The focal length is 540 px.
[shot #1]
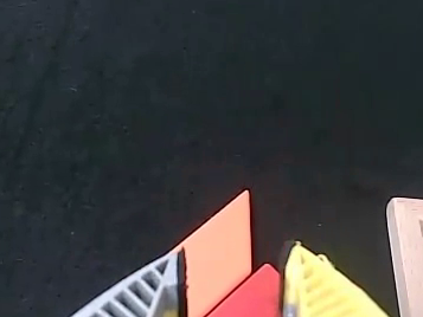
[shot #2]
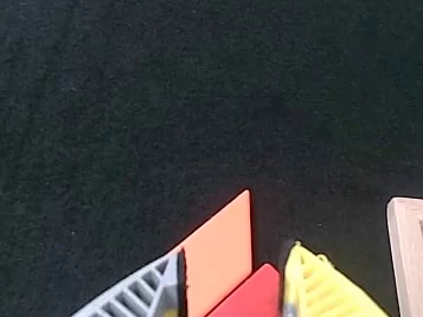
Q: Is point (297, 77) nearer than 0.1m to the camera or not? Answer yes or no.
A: no
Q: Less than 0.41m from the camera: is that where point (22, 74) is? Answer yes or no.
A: yes
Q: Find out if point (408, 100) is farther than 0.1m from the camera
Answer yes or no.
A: yes
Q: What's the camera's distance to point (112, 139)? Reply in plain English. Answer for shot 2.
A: Relative to the camera, point (112, 139) sits at a depth of 0.233m.
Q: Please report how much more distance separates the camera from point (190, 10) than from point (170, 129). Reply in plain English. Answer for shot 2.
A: Point (190, 10) sits deeper in the scene than point (170, 129), by 0.044m.
